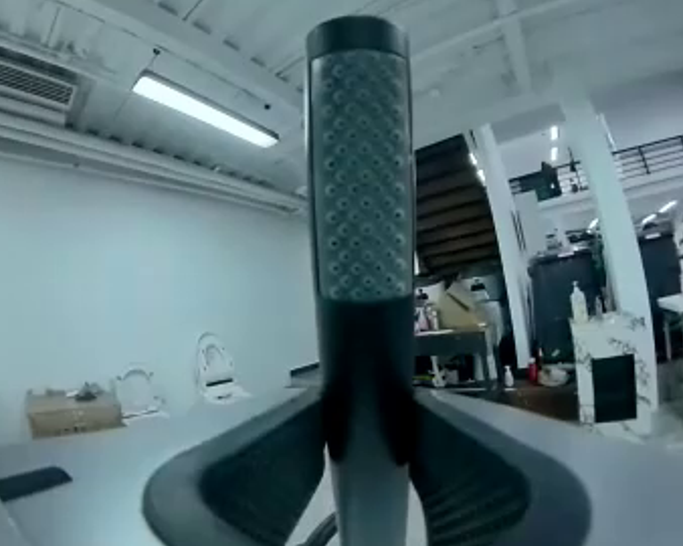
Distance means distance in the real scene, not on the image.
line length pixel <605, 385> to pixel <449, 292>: 1.35 meters.
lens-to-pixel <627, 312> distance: 1.59 meters.
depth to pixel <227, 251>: 3.36 meters.
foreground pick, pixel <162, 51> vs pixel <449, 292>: Pixel <162, 51>.
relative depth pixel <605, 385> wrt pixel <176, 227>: -1.51 meters.
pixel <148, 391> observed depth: 2.27 meters.
